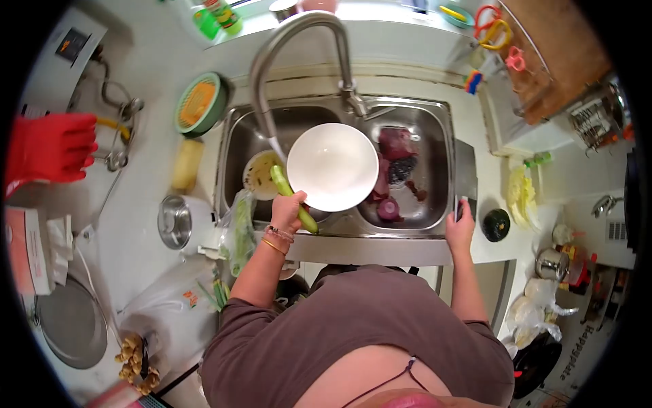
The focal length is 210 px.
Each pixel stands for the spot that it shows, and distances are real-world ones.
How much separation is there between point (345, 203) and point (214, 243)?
0.454 metres

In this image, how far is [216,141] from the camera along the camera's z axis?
0.653 m

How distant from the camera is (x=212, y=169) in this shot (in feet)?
2.117

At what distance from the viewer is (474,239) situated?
0.500m

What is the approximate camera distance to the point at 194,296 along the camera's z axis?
1.870 ft

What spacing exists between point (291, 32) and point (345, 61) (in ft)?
0.631

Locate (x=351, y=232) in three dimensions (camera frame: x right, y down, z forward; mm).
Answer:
(84, 89, 570)

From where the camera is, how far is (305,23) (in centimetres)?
21.3

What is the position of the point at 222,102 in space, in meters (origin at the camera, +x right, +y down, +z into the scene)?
(-0.316, -0.308, 0.558)

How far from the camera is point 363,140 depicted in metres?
0.470

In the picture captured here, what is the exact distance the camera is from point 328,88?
25.13 inches

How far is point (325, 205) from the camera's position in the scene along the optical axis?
46.4 centimetres

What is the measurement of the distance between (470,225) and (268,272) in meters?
0.462

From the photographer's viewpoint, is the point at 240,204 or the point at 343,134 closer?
the point at 343,134

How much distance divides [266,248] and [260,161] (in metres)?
0.448

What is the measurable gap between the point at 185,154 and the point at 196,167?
61 millimetres

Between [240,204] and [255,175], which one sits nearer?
[240,204]

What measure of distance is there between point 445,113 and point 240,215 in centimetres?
71.8

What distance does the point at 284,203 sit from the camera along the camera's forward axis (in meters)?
0.434

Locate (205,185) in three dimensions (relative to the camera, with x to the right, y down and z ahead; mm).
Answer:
(-396, -50, 632)
